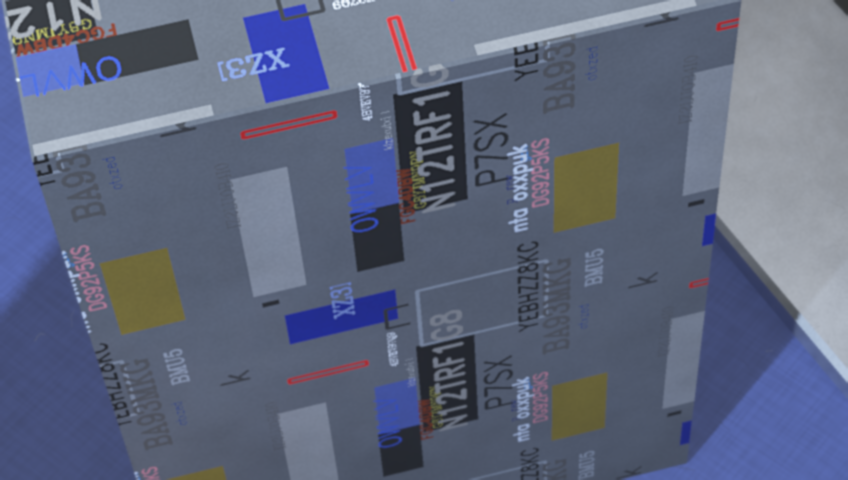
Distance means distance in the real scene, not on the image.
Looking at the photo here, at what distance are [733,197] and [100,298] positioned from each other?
0.843ft

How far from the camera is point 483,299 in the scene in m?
0.56

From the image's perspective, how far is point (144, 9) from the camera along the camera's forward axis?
0.49m

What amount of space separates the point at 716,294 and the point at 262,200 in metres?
0.24

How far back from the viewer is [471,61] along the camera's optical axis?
483 millimetres

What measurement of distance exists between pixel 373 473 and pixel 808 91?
20.8 centimetres

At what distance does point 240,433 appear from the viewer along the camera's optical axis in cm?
59.0

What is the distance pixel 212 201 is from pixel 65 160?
0.04 metres

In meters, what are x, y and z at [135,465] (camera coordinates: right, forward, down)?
(-0.076, 0.590, 0.059)

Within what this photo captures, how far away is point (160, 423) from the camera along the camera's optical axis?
0.58 meters

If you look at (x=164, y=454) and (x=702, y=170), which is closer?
(x=702, y=170)

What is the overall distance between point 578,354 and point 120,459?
0.16m

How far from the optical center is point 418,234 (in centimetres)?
53.3

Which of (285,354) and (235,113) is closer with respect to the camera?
(235,113)

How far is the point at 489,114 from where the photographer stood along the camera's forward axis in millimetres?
501

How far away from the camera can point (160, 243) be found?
1.673ft

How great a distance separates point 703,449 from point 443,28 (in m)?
0.23

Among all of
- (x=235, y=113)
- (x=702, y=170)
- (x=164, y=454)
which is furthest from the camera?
(x=164, y=454)

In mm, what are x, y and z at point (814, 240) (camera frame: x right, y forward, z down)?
(122, 700, 0)

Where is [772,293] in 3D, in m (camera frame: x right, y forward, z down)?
(0.108, 0.692, 0.017)

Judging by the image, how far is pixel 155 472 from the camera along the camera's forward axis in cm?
59.6

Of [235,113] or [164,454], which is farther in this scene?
[164,454]

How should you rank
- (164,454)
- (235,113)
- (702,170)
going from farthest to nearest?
(164,454)
(702,170)
(235,113)
